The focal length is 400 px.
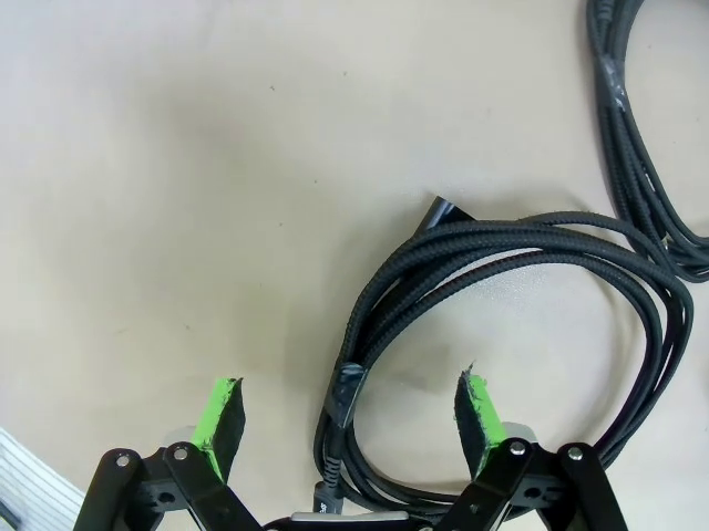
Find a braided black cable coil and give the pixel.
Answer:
(521, 249)

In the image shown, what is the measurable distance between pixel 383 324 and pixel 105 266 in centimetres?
11.5

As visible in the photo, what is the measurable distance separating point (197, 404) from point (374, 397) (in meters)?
0.08

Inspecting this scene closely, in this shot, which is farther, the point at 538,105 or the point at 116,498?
the point at 538,105

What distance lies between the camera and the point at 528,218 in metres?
0.13

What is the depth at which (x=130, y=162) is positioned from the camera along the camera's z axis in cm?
13.3

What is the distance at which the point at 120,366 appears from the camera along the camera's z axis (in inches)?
6.23

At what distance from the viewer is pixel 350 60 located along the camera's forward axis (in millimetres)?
127

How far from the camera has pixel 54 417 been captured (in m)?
0.17

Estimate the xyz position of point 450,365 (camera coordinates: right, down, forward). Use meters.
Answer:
(0.041, 0.038, 0.162)

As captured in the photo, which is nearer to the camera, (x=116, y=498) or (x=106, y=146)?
(x=116, y=498)

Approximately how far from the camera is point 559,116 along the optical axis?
0.438 ft

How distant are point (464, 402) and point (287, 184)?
0.324ft

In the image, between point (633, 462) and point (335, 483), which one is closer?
point (335, 483)

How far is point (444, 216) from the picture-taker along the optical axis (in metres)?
0.13

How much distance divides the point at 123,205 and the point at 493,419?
0.15m

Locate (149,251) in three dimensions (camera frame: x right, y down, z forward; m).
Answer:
(-0.080, -0.009, 0.144)

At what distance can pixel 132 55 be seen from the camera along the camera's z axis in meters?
0.12
